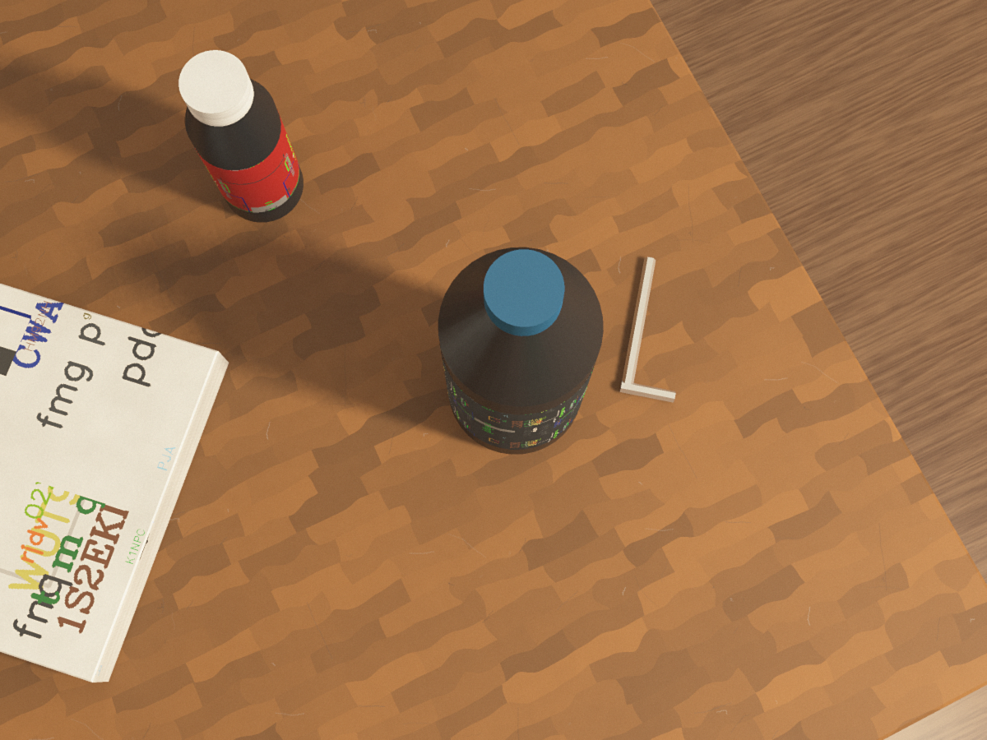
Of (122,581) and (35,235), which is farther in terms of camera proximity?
(35,235)

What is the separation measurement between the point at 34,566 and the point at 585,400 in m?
0.277

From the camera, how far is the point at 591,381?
608mm

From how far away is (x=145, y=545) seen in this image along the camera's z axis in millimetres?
567

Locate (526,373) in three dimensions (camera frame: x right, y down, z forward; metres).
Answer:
(0.013, 0.001, 0.471)

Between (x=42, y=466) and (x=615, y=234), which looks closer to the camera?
(x=42, y=466)

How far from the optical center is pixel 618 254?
0.624m

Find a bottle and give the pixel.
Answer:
(518, 347)

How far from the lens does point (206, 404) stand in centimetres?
59.3

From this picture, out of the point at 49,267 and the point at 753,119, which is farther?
the point at 753,119

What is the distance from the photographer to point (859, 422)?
604 mm

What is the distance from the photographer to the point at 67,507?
1.863 feet

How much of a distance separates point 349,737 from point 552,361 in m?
0.223

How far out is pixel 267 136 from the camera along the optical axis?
0.550m

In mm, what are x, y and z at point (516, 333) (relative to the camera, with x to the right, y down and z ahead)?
(8, -14, 448)

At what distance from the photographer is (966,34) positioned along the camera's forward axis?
1.697 m

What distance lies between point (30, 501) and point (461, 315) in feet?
0.795

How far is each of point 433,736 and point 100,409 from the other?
8.83 inches
